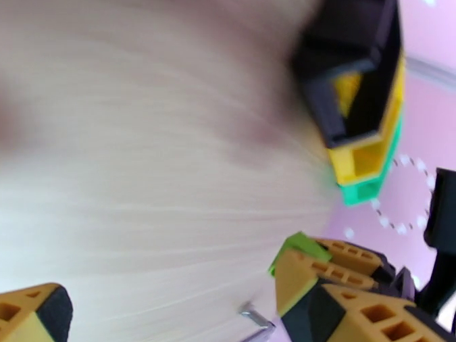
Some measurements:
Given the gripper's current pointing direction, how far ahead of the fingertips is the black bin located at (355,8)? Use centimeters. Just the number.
18.5

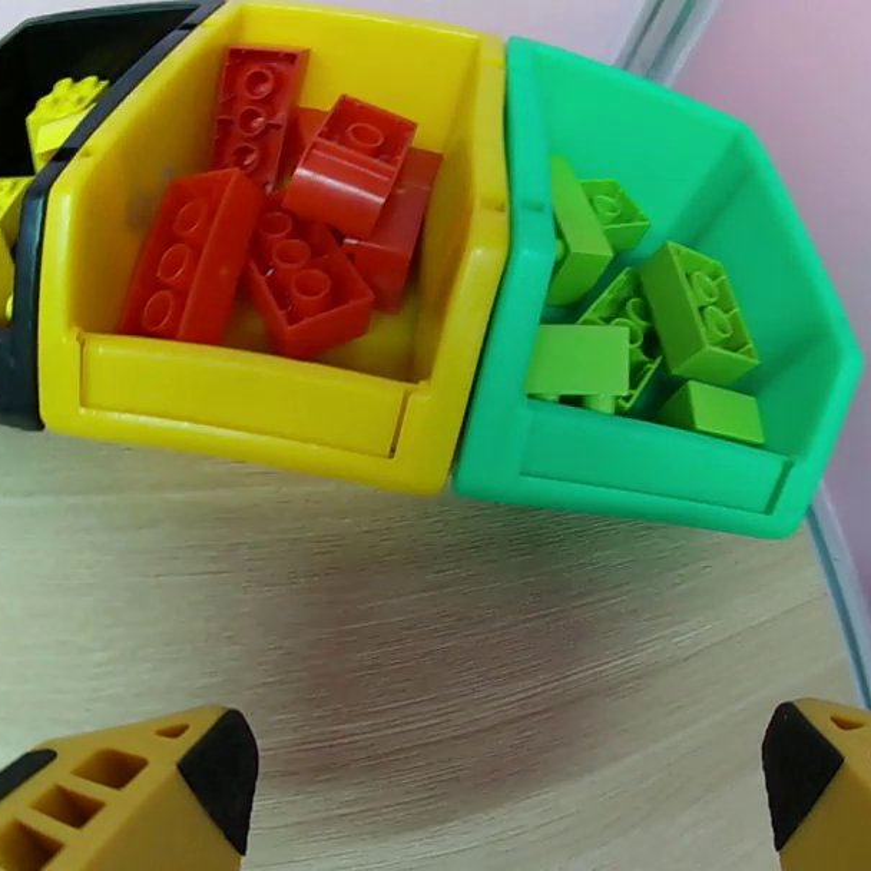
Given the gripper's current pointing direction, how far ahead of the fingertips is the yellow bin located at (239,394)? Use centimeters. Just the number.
7.4

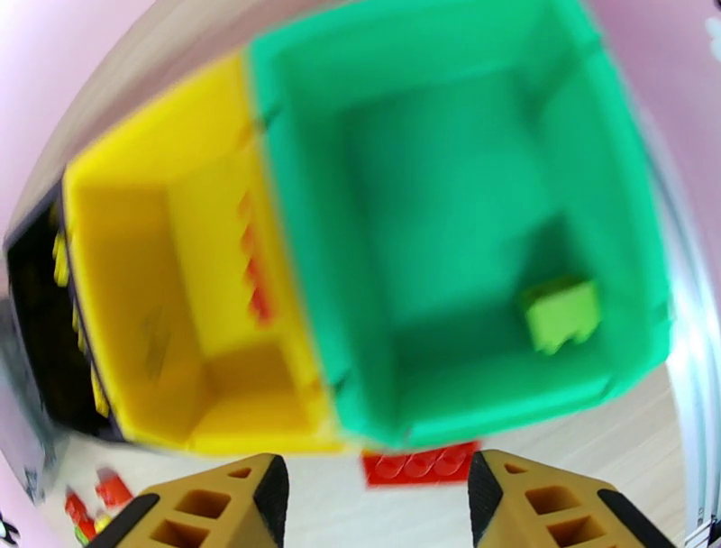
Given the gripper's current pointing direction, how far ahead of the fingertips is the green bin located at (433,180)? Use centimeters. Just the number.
12.3

